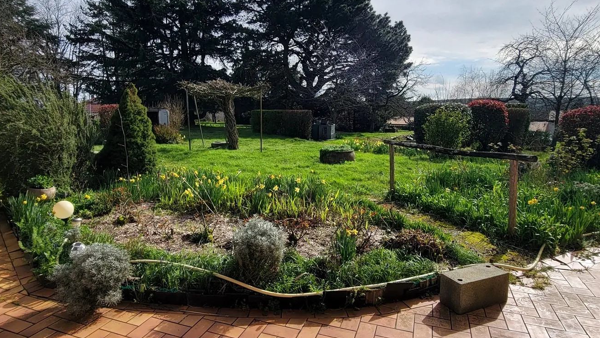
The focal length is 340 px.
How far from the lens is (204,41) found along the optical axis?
22710 millimetres

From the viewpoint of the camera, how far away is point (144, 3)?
21.0m

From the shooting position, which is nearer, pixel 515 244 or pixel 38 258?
pixel 38 258

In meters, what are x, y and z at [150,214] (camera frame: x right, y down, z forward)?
(-2.14, 0.63, 4.87)

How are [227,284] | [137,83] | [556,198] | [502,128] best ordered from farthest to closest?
1. [137,83]
2. [502,128]
3. [556,198]
4. [227,284]

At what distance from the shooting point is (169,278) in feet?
9.73

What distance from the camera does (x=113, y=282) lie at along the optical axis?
2652 mm

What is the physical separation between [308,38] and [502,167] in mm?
17849

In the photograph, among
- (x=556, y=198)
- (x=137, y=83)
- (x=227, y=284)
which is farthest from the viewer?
(x=137, y=83)

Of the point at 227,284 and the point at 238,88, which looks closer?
the point at 227,284

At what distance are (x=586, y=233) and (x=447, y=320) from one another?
119 inches

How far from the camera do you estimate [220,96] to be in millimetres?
11734

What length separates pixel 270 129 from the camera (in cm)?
1749

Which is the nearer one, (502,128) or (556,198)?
(556,198)

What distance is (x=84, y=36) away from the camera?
845 inches

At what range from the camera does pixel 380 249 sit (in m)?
3.50

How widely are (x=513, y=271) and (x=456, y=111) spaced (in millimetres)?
7398

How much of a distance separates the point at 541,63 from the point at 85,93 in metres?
25.8

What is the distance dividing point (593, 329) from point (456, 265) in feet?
3.54

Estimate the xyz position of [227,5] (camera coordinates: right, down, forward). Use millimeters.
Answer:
(-5071, -11515, 22942)

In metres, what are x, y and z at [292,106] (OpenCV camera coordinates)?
(-0.52, -4.24, 22.33)

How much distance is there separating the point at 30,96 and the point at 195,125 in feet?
54.8

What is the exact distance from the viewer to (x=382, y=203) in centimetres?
570
